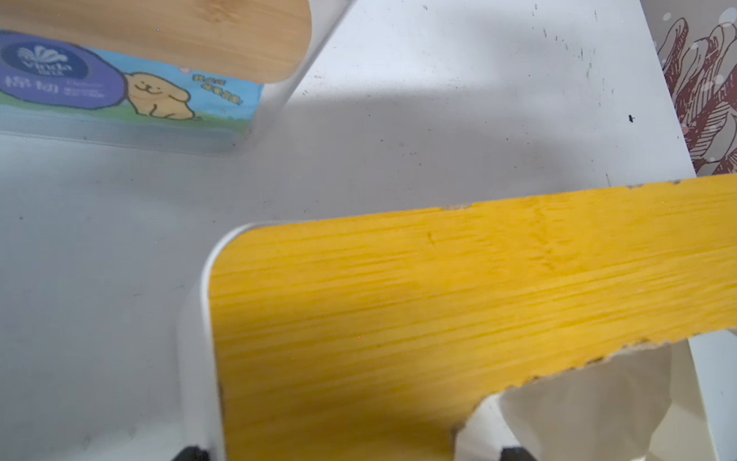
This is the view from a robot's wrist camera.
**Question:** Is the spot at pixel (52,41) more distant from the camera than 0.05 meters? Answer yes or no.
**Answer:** yes

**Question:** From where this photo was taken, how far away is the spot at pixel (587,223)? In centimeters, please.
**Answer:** 11.4 centimeters

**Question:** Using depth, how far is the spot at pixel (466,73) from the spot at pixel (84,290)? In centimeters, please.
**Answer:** 27.1 centimeters

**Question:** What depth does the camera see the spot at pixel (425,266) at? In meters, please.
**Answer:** 0.094 meters

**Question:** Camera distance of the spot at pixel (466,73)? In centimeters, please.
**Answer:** 29.4 centimeters

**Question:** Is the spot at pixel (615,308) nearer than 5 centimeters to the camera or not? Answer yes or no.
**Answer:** no

